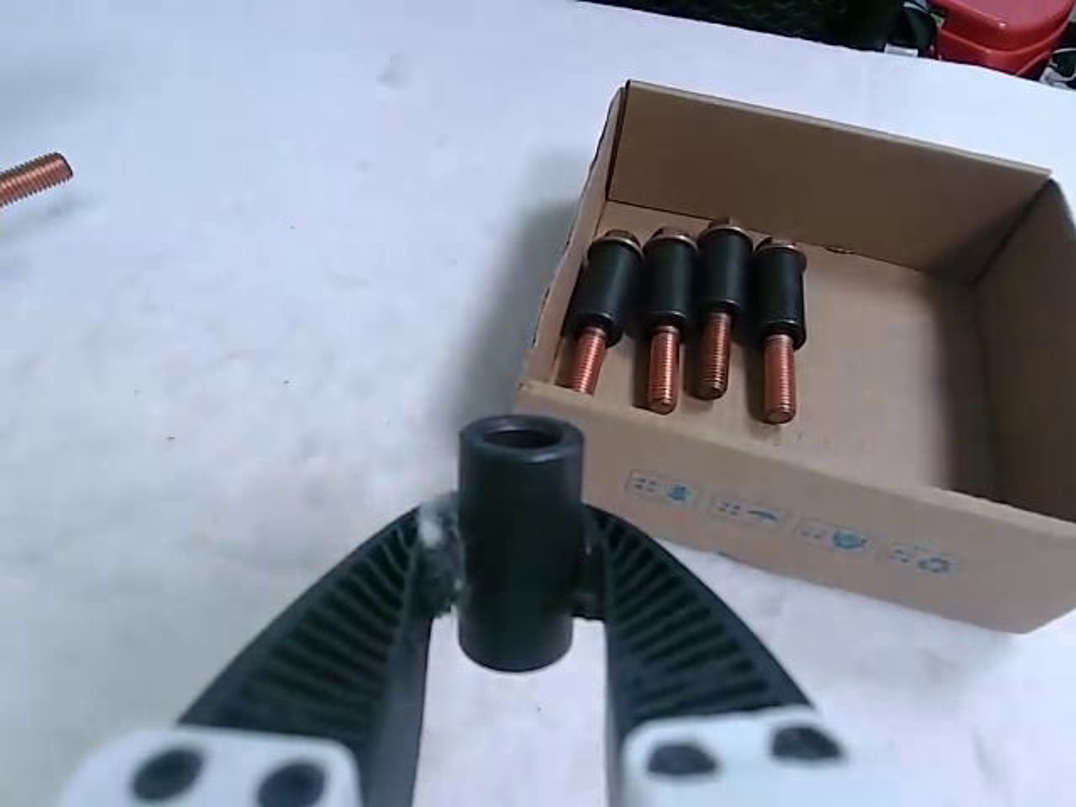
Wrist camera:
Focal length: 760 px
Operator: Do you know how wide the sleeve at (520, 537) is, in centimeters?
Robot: 2.1 cm
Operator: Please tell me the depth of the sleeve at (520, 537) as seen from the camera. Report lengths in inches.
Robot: 4.6 in
